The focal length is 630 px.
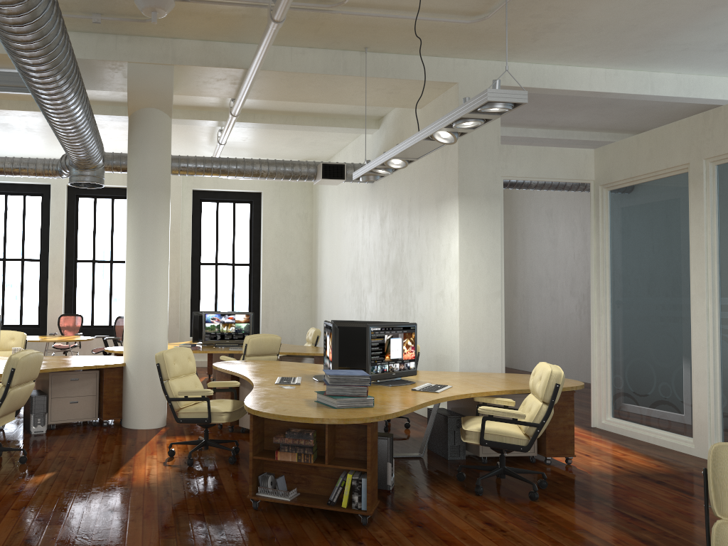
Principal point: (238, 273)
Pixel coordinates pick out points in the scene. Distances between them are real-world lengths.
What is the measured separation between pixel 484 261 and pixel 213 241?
14971 millimetres

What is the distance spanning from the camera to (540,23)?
6638 millimetres

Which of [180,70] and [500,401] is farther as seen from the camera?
[180,70]

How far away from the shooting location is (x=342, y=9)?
638 centimetres

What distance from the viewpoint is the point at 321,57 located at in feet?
24.2

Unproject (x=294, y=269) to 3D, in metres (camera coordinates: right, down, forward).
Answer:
(1.28, -0.07, 14.29)

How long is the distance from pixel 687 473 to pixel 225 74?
6117 millimetres

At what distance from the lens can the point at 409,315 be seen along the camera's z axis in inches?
350

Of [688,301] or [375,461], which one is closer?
[375,461]

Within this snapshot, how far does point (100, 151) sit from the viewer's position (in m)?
8.66

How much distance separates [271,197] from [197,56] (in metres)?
7.27

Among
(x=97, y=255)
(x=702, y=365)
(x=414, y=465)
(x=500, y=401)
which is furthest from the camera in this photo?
(x=97, y=255)

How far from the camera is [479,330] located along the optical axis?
750 centimetres

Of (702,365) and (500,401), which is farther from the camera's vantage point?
(702,365)

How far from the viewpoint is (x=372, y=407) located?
4462mm

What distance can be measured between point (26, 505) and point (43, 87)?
136 inches

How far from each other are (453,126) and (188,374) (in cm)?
327

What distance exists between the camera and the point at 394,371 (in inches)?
229

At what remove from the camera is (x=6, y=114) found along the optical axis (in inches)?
382

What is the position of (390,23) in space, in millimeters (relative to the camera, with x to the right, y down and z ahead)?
(1619, -2643, 6688)

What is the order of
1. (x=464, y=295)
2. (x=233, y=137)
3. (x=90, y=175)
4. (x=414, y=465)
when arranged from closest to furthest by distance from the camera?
(x=414, y=465) → (x=464, y=295) → (x=90, y=175) → (x=233, y=137)

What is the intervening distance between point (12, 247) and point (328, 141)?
1141 cm

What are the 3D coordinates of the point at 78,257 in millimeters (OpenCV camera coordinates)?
(-5069, -486, 20035)
